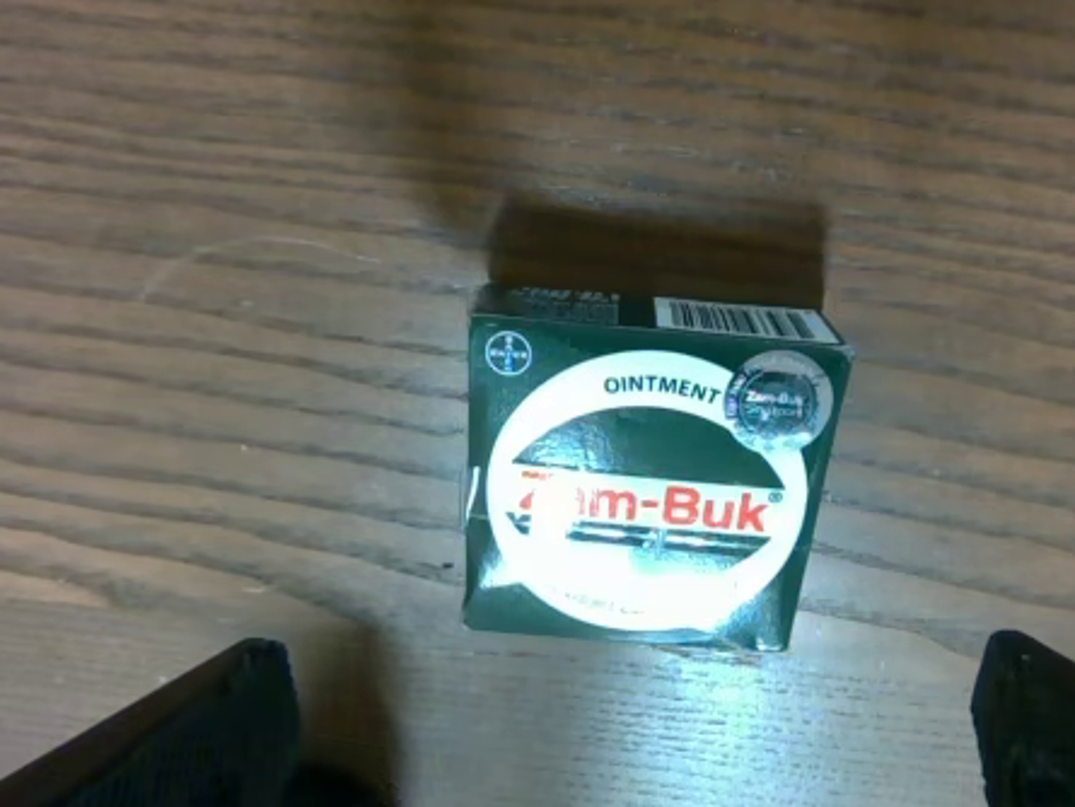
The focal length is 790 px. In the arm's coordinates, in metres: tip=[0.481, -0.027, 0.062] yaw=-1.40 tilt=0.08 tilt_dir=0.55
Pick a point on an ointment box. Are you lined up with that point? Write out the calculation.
Ointment box: pixel (653, 498)
Going straight down, the gripper lands at: (617, 496)
Error right in the picture: about 0.007 m
Error up in the picture: about -0.001 m
Picture right, in the arm's axes = (cos(yaw), sin(yaw)) = (cos(-1.40), sin(-1.40)) = (0.170, -0.985)
Picture up, in the arm's axes = (-sin(yaw), cos(yaw)) = (0.985, 0.170)
Move = error right * picture right + error up * picture up = 0.007 * (0.170, -0.985) + (-0.001) * (0.985, 0.170) = (0.000, -0.007) m
Goal = tip + move = (0.481, -0.027) + (0.000, -0.007) = (0.481, -0.034) m
Distance to move = sqrt(0.000^2 + (-0.007)^2) = 0.007 m
Lined up (within 0.02 m)? 0.007 < 0.02, so yes
